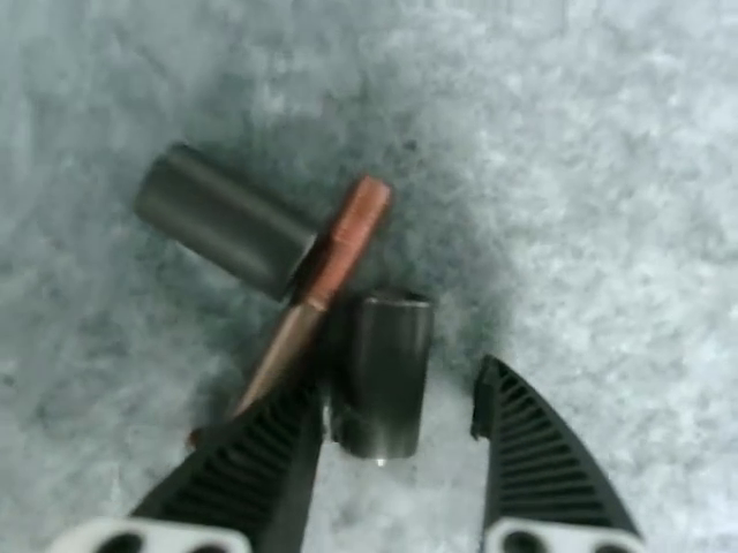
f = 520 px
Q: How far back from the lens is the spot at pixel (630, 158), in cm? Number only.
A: 12.0
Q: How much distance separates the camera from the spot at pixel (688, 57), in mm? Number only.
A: 120
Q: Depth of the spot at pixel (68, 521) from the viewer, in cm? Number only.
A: 11.6
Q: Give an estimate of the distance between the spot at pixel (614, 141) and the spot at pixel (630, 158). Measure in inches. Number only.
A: 0.2
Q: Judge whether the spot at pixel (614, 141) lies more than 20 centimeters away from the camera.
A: No.
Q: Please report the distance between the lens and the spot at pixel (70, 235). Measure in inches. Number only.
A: 4.4
